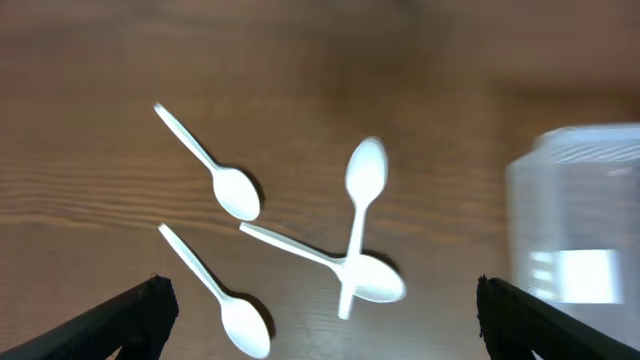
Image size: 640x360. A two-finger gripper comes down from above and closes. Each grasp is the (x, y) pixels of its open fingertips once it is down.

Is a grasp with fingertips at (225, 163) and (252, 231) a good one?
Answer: No

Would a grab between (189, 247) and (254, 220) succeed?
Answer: No

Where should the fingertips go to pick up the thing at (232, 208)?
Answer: [[209, 200], [257, 169]]

